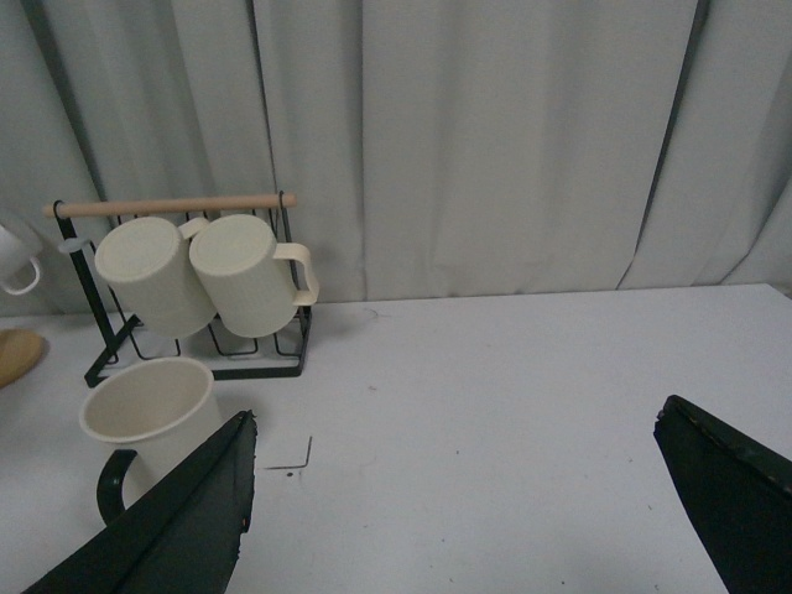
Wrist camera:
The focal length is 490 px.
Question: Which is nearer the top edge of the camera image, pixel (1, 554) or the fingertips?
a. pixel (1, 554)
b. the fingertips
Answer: b

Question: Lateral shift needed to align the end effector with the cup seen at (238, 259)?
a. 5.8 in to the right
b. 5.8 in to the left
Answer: b

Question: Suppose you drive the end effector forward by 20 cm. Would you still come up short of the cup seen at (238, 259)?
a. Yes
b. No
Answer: a

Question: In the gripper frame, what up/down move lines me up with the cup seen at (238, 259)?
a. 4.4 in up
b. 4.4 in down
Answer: b

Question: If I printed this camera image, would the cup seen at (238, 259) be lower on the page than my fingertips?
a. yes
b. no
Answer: b

